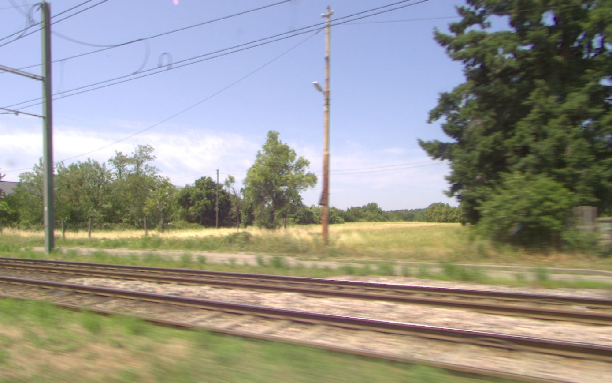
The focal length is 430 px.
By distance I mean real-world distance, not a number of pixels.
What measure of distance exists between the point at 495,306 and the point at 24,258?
17117 mm

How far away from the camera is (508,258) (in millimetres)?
16116

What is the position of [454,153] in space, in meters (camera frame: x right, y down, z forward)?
(7.88, -1.88, 23.86)

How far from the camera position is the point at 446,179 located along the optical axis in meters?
22.2

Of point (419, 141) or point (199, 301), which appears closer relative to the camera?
point (199, 301)

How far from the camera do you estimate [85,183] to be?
62.5 metres

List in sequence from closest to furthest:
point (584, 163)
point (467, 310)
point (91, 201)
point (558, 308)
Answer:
point (467, 310) < point (558, 308) < point (584, 163) < point (91, 201)

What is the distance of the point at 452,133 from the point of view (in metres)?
24.5

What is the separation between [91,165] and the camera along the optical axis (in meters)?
70.7

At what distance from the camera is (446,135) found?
2486 centimetres

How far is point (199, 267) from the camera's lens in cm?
1324

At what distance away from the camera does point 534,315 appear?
22.5 feet

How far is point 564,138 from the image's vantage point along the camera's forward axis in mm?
19125

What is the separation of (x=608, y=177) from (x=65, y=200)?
196 ft

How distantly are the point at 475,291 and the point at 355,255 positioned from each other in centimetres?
1018

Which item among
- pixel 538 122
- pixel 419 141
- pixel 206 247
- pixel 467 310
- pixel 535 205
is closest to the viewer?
pixel 467 310

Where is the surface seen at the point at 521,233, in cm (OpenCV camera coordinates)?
(819, 157, 1701)

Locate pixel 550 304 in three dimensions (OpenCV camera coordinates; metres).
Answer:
(4.44, 1.99, 8.05)

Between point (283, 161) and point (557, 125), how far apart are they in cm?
2686

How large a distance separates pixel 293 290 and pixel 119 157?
67.6 meters

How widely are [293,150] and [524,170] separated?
27699 millimetres

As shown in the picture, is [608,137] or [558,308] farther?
[608,137]

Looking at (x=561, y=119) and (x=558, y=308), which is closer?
(x=558, y=308)
